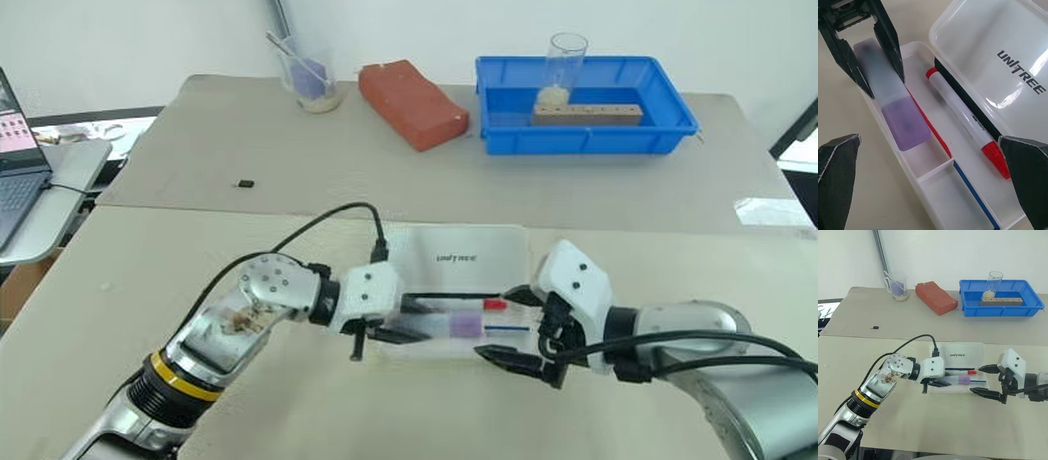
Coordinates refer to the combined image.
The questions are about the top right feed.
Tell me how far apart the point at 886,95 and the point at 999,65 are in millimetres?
109

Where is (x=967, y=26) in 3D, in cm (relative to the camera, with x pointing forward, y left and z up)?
(22.2, -3.5, 9.0)

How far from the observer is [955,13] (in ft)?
0.756

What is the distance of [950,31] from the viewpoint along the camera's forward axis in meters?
0.232

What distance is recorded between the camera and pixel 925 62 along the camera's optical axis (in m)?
0.241

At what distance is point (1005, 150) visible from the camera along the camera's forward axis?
0.098m

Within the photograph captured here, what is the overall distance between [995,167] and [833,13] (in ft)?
0.584

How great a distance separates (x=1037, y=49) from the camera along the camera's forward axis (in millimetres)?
187

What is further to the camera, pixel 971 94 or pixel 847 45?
pixel 971 94

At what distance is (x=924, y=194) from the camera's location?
0.552ft

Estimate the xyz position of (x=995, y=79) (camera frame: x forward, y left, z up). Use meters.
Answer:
(0.205, -0.057, 0.033)

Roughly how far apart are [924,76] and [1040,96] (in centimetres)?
11.1

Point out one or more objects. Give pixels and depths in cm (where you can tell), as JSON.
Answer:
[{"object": "thin blue stick", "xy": [976, 195], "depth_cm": 17.0}, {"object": "thin red stick", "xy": [928, 123]}]

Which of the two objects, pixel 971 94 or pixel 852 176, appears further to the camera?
pixel 971 94

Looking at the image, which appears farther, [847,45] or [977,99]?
[977,99]

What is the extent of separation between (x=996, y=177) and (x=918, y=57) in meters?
0.150

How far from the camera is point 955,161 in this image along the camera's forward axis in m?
0.180

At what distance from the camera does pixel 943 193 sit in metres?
0.174
